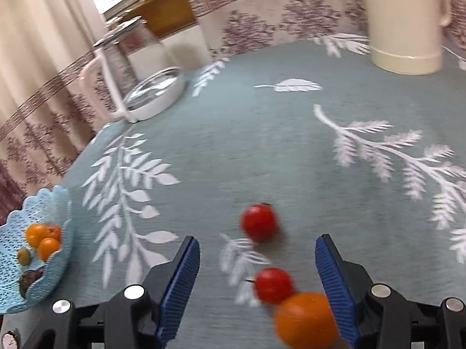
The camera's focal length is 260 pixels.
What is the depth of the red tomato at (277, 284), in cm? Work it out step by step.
Actual span ≈ 2.5 cm
Endpoints: (255, 290), (292, 281)
Apparent span = sqrt((292 - 255)^2 + (290 - 281)^2) = 38 px
Depth = focal length * actual span / apparent span = 260 * 2.5 / 38 = 17.1 cm
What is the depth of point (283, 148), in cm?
28.2
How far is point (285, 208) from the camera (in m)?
0.228
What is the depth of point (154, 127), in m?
0.427
